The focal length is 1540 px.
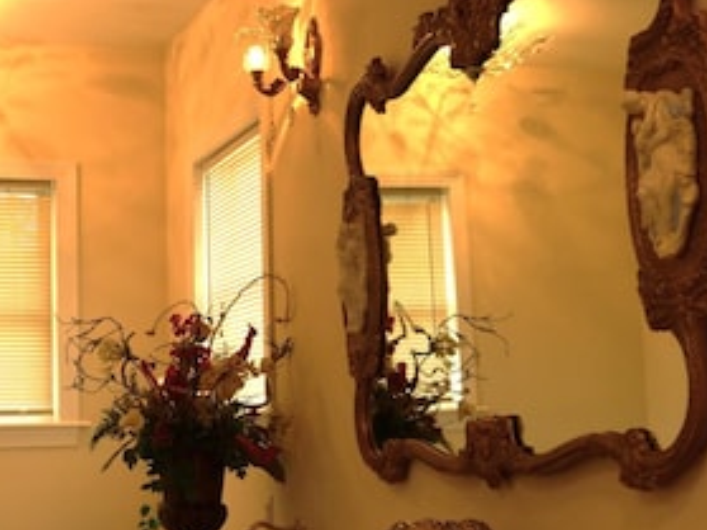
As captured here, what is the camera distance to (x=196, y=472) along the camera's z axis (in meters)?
4.56

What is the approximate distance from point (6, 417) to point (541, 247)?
3.47 m

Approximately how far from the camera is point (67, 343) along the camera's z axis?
20.1 ft

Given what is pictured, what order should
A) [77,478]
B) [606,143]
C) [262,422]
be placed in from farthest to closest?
[77,478] > [262,422] > [606,143]

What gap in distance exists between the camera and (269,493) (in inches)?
193

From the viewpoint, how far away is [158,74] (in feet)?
20.9

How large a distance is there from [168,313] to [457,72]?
297 centimetres

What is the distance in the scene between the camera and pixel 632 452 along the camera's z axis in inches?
110

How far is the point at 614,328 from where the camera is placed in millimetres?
2873

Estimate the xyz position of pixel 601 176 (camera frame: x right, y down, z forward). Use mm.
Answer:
(469, -166, 2938)

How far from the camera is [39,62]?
20.3 feet

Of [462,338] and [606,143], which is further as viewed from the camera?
[462,338]

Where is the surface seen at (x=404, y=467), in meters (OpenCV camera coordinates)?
(0.13, 0.50, 3.80)

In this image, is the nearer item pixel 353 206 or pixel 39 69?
pixel 353 206

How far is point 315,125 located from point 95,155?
1997 millimetres

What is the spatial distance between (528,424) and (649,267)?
0.57 m

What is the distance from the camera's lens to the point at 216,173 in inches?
223

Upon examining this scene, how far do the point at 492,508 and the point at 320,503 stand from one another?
115cm

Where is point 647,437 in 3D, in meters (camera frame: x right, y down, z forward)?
(0.52, 0.31, 2.75)

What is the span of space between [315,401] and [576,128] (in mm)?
1709

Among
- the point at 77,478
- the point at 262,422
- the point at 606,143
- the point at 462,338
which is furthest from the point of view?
the point at 77,478

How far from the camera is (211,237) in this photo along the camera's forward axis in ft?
18.8

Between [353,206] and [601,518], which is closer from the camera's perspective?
[601,518]
